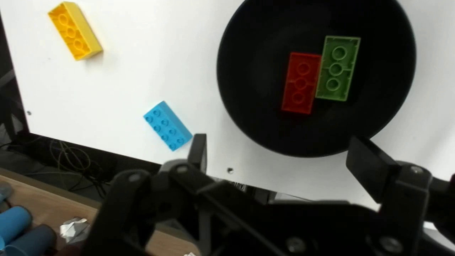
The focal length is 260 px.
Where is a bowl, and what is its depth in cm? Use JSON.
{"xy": [256, 107], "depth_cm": 29.8}
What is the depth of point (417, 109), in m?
0.288
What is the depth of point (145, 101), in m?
0.367
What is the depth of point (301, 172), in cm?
35.2
